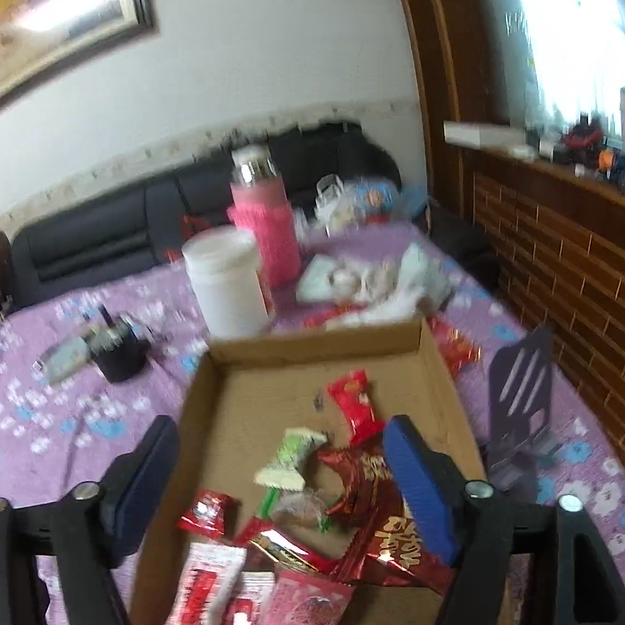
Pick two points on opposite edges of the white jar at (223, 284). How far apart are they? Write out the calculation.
True size ≈ 7.8 cm
Edges: (194, 292), (263, 274)
Size in pixels = √((263 − 194)² + (292 − 274)²) = 71 px
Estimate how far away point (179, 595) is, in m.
0.149
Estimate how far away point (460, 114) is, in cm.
95.1
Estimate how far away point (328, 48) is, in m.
1.187
